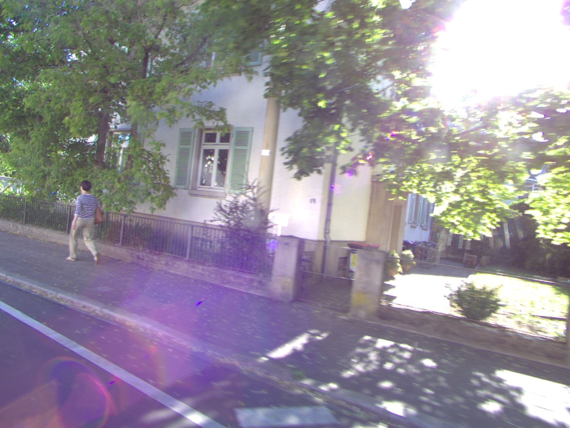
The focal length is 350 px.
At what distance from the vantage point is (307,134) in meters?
5.13

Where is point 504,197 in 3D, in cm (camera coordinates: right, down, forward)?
(489, -35, 771)

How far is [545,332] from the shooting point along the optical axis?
520cm

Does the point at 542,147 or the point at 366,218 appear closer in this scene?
the point at 542,147

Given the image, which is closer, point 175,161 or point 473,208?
point 473,208

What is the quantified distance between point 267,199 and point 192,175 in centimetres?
392

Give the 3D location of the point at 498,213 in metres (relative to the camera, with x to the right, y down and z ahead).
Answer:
(4.17, 0.00, 6.77)

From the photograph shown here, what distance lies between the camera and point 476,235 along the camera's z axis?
8179 millimetres

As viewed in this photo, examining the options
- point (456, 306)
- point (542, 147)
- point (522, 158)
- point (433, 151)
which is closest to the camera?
point (542, 147)

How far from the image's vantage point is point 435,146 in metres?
4.43

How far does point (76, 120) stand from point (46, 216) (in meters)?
5.17

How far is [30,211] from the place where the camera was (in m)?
10.7

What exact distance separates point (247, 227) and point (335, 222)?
297 cm

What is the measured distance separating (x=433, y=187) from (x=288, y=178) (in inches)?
138

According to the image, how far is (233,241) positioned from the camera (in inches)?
286

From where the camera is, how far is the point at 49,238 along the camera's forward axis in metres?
9.83

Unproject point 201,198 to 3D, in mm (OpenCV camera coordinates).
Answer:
(-2406, -435, 10214)

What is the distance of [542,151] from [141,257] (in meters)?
7.62

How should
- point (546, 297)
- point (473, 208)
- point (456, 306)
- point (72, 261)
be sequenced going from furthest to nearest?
point (546, 297)
point (72, 261)
point (473, 208)
point (456, 306)

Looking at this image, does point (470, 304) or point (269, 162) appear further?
point (269, 162)

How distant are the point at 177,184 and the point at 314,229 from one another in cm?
473

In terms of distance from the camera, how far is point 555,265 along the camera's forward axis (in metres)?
14.5

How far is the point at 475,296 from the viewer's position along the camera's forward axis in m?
5.36
